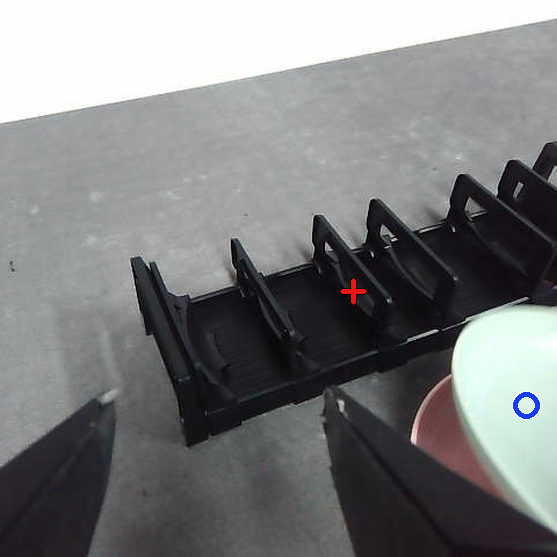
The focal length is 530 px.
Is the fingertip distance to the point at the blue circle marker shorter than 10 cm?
Nope

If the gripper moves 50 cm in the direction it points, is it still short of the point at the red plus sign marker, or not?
Nope

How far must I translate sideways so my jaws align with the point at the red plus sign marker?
Right by 10.5 cm

